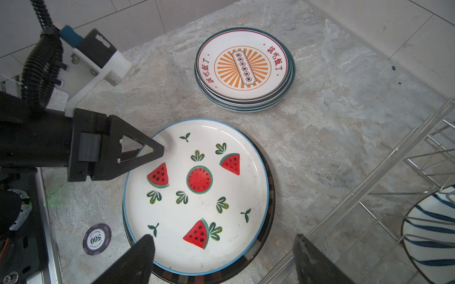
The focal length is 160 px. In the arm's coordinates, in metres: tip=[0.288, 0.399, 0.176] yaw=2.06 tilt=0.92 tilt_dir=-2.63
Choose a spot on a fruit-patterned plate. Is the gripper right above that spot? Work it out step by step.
Fruit-patterned plate: at (196, 198)
Where the gripper would land: (220, 239)
Error right in the image: about -0.036 m
Error up in the image: about 0.053 m
Image right, in the arm's axes = (cos(yaw), sin(yaw)) = (cos(2.06), sin(2.06)) = (-0.470, 0.883)
Image up, in the arm's axes = (-sin(yaw), cos(yaw)) = (-0.883, -0.470)
Move = error right * image right + error up * image up = -0.036 * (-0.470, 0.883) + 0.053 * (-0.883, -0.470) = (-0.030, -0.057) m
New position = tip + move = (0.288, 0.399) + (-0.030, -0.057) = (0.258, 0.342) m
Distance to move = sqrt((-0.030)^2 + (-0.057)^2) = 0.064 m
Lined up (within 0.02 m)? 0.064 >= 0.02, so no
